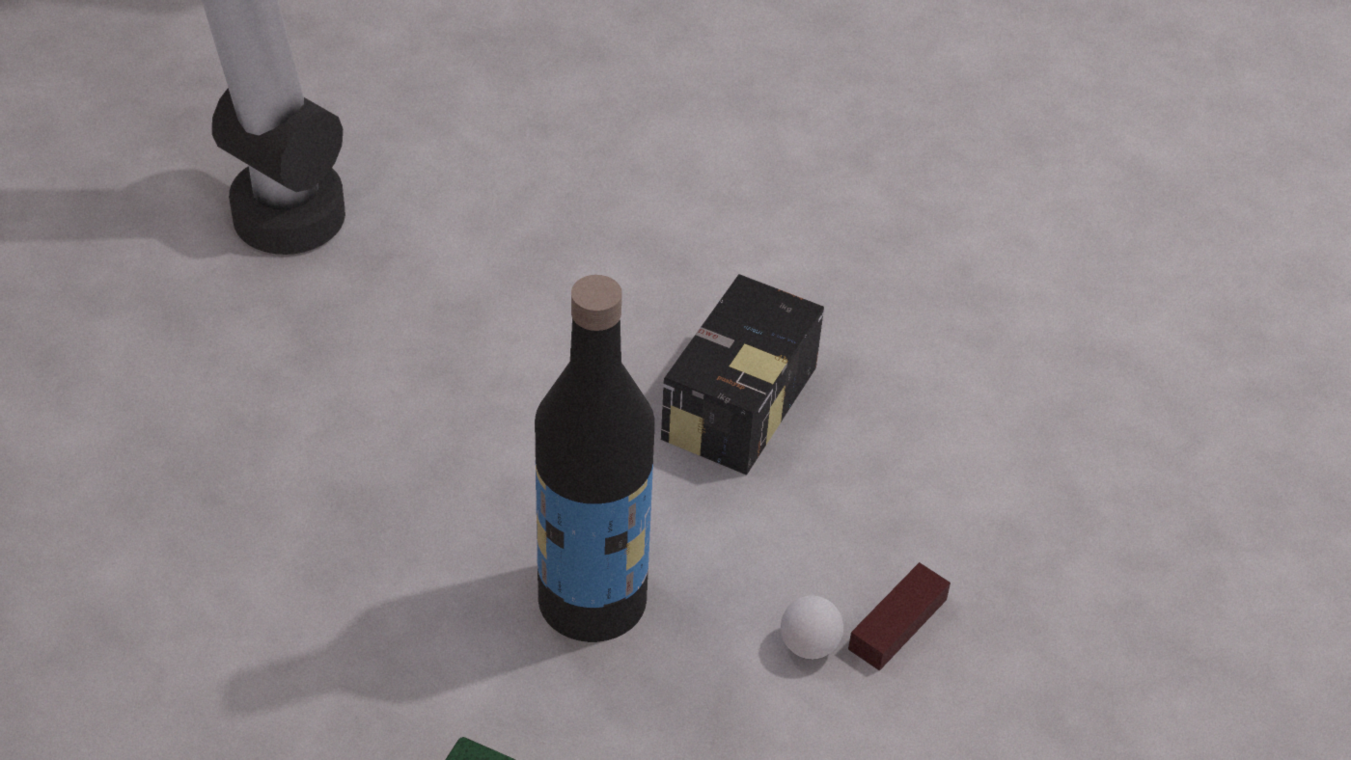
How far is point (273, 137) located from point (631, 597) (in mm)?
472

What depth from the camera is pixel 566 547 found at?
1320 mm

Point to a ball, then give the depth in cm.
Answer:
[812, 627], 136.0 cm

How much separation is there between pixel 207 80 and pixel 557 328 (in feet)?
1.415

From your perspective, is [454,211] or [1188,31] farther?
[1188,31]

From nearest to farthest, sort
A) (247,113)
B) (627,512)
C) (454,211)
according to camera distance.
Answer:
1. (627,512)
2. (247,113)
3. (454,211)

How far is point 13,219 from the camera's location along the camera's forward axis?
1.653m

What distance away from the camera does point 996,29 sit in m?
1.874

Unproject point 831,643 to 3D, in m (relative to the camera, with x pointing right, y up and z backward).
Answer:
(0.105, -0.178, -1.366)

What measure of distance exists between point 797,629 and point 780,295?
0.285m

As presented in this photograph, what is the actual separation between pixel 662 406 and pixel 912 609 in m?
0.240

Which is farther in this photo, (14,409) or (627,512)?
(14,409)

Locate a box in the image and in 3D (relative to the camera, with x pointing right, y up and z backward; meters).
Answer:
[741, 373], at (0.048, 0.005, -1.473)

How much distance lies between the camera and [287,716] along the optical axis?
134.2cm

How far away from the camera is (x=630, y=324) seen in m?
1.599

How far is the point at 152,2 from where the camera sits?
1854 mm

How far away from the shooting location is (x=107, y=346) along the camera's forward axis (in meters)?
1.561

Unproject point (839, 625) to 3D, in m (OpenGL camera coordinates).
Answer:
(0.110, -0.166, -1.369)

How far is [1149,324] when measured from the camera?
1.621m
